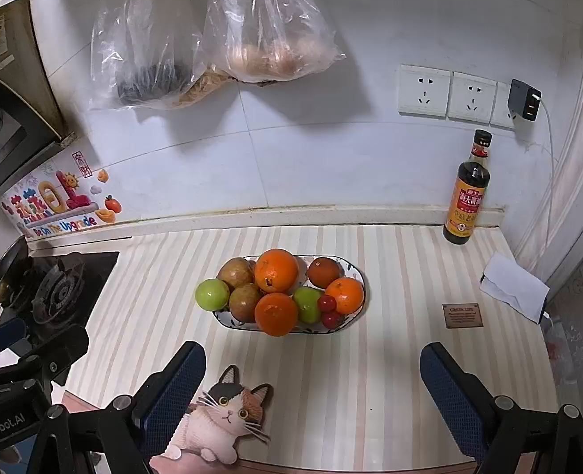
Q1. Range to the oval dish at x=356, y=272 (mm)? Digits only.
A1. 470

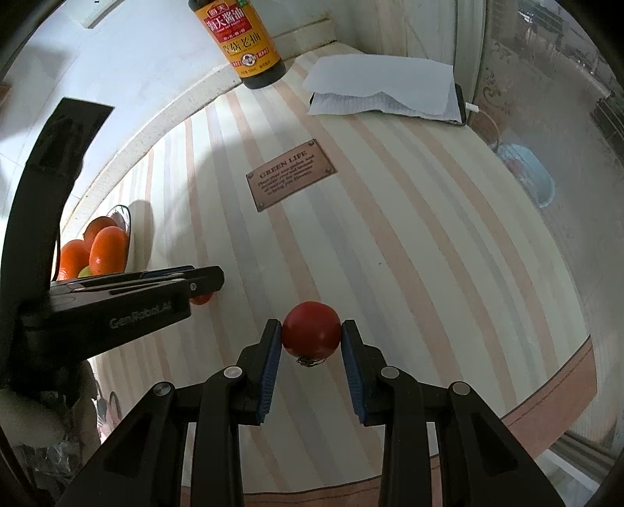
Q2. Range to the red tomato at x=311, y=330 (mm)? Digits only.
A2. 109

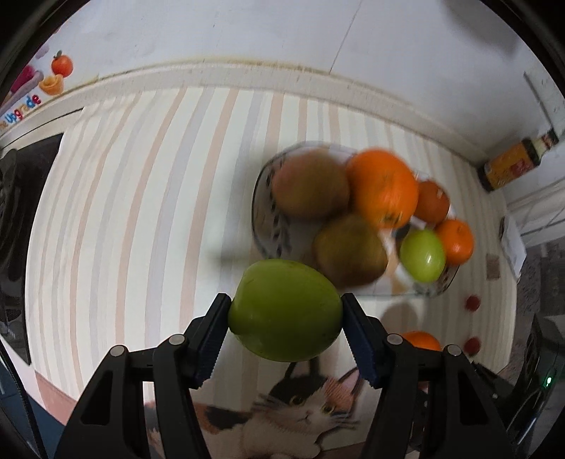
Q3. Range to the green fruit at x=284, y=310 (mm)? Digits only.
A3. 88

